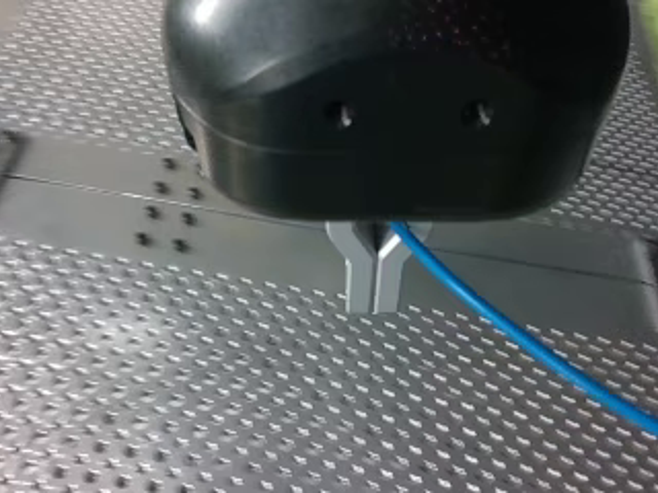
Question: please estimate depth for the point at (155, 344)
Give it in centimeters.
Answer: 46.1 centimeters.

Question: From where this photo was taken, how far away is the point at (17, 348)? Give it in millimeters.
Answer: 447 millimeters.

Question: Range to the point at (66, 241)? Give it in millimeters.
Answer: 508 millimeters.

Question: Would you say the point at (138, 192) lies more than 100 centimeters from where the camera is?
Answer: No.

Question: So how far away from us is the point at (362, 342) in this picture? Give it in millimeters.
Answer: 488 millimeters.

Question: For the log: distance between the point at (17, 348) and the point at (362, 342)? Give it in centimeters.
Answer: 25.3 centimeters.

